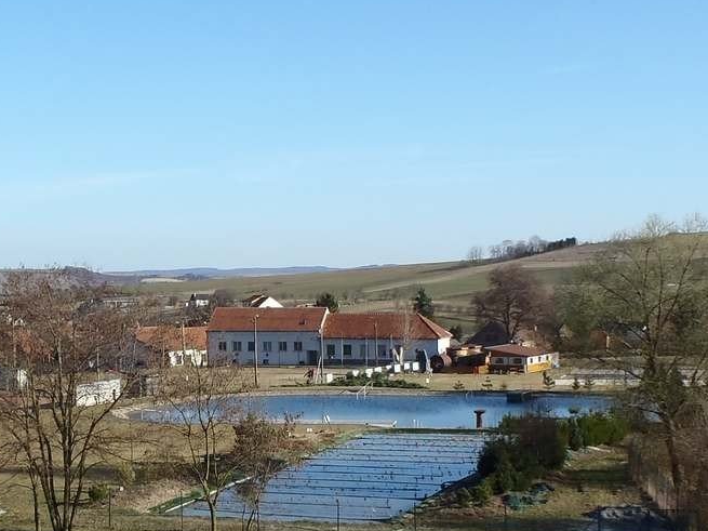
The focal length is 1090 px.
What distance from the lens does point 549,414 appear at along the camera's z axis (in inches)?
1714

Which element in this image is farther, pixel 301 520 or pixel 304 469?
pixel 304 469

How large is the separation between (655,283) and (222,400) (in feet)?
45.3

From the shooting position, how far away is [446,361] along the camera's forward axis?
264 ft

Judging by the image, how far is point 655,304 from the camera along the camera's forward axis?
31.8 m

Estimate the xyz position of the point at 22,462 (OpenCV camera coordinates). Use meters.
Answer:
(-10.30, 6.11, 32.66)

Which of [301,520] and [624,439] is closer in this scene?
[301,520]

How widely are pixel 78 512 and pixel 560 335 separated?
17.2 metres

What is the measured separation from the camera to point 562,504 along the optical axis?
3091 centimetres

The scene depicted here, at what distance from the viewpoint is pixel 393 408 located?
189 feet

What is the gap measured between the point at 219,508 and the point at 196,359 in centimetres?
483

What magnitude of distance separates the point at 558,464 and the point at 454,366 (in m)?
44.1

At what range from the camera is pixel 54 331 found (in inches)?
878

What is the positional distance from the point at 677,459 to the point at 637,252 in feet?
25.7

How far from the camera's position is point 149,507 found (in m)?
30.5

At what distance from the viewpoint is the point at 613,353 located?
32.6 m

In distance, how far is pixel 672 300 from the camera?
31675 millimetres

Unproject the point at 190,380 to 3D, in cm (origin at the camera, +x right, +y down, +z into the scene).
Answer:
(-371, 262, 2430)

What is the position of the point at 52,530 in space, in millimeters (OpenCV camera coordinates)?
(-7143, 6278, 24836)

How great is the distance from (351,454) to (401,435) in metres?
5.68
